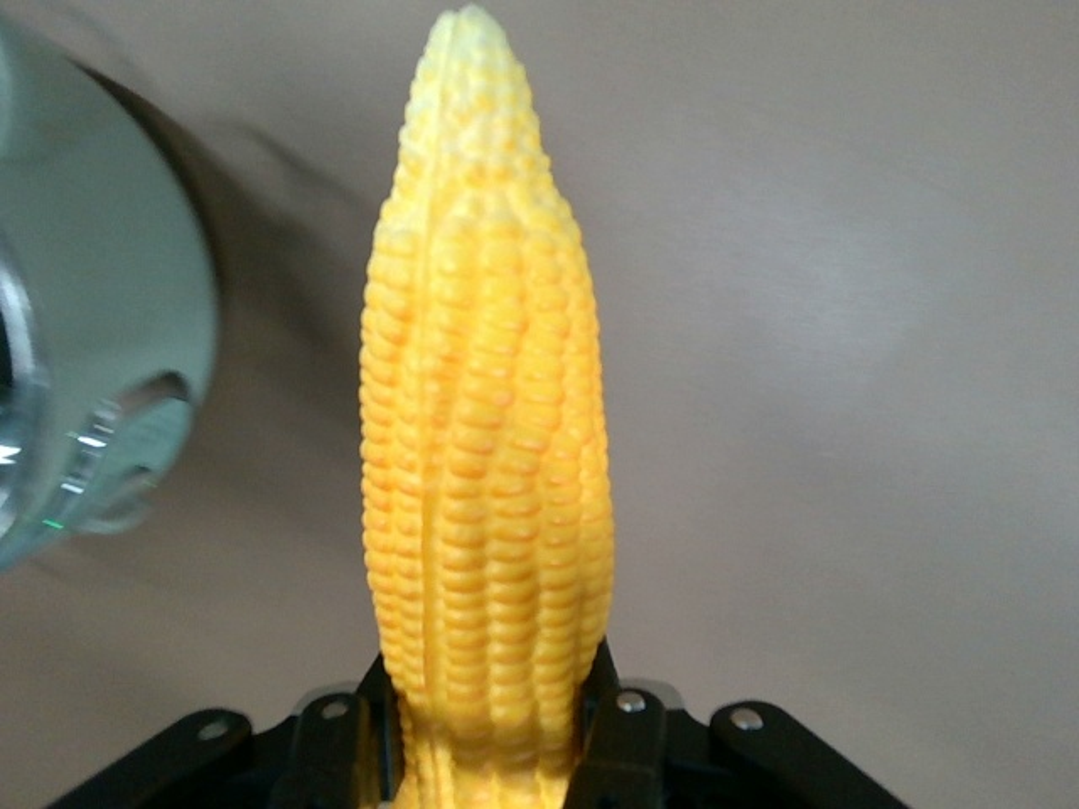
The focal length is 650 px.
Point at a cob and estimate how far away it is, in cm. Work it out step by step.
Position in the image: (489, 530)
Opposite edges: (361, 411), (601, 405)
Span in pixels = sqrt((601 - 361)^2 + (411 - 405)^2) = 240 px
Actual span ≈ 4.0 cm
Depth = focal length * actual span / span in pixels = 650 * 4.0 / 240 = 10.8 cm
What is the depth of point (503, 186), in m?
0.102
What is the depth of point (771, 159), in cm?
31.0
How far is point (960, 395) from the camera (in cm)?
34.2
